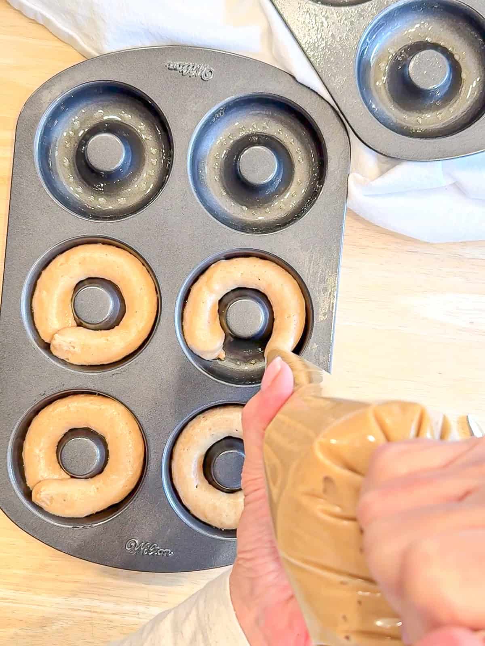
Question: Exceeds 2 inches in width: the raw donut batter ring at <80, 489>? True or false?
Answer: True

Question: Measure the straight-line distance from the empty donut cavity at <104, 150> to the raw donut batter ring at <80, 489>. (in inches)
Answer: 7.8

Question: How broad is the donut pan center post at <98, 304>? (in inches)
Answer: 1.3

